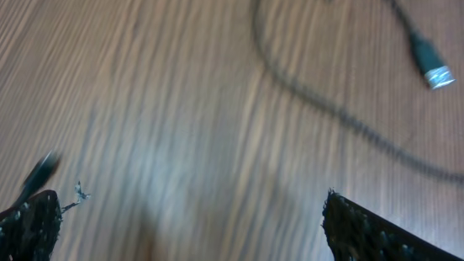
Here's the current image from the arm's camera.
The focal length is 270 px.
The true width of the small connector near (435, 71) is 18 mm.
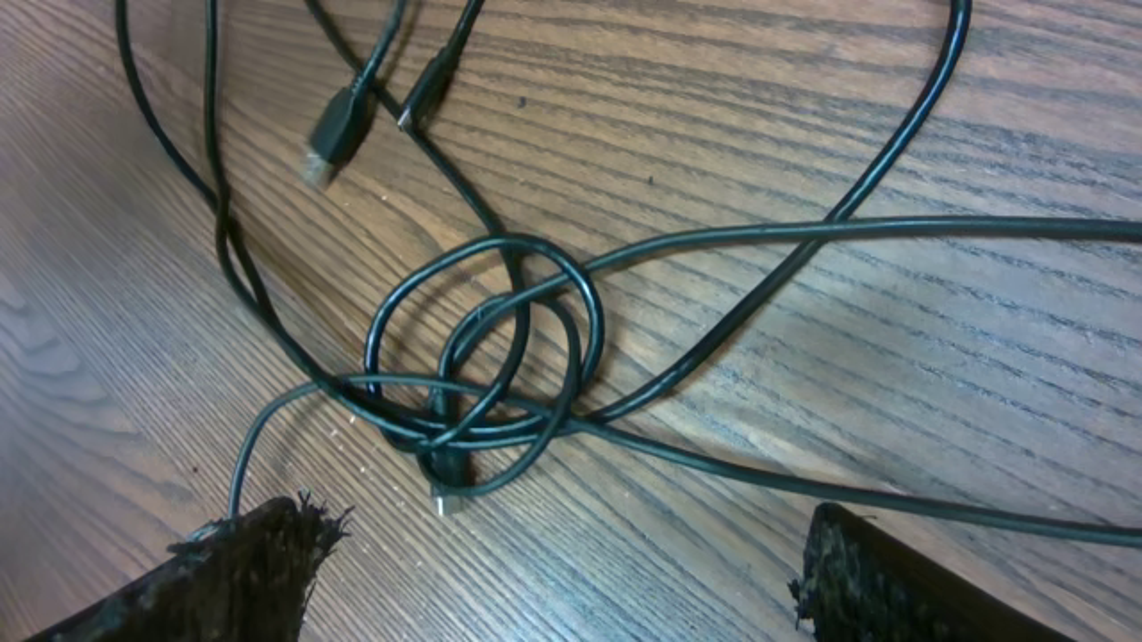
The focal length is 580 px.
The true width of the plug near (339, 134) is 18 mm.
